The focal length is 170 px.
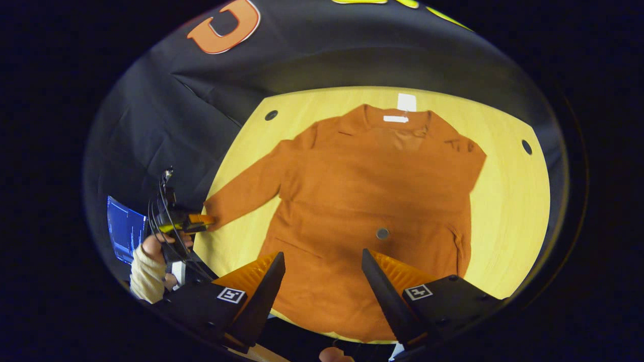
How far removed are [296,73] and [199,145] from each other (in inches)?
25.29

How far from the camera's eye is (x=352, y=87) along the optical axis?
17.51 inches

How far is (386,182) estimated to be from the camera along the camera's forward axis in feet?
0.905

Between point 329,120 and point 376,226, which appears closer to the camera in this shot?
point 376,226

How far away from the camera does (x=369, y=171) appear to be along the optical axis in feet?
0.982

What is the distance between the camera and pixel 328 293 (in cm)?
23.4

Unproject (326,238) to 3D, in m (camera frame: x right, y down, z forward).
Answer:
(0.008, 0.121, 0.285)

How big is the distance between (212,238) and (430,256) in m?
0.581

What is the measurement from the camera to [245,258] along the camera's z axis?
33.5cm

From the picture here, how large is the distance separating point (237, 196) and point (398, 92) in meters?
0.591

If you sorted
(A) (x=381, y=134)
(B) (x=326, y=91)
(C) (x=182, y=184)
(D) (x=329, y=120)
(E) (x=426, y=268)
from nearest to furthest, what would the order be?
(E) (x=426, y=268)
(A) (x=381, y=134)
(D) (x=329, y=120)
(B) (x=326, y=91)
(C) (x=182, y=184)

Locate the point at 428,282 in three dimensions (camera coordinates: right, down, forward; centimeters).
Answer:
(6.8, 7.3, 6.8)

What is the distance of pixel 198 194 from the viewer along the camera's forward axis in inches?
31.80

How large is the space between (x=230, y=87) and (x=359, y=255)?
0.763 m

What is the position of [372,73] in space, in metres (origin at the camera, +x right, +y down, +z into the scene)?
(0.144, -0.350, 0.352)

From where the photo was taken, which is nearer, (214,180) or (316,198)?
(316,198)

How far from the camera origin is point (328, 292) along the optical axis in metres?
0.234

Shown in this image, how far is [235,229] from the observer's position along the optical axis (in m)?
0.383

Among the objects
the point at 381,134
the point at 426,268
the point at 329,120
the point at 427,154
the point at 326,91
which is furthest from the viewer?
the point at 326,91

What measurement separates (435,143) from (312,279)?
0.396 meters

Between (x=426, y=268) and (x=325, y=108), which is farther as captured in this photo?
(x=325, y=108)

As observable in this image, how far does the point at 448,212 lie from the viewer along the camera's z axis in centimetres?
21.2

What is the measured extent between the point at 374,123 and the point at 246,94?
0.552m
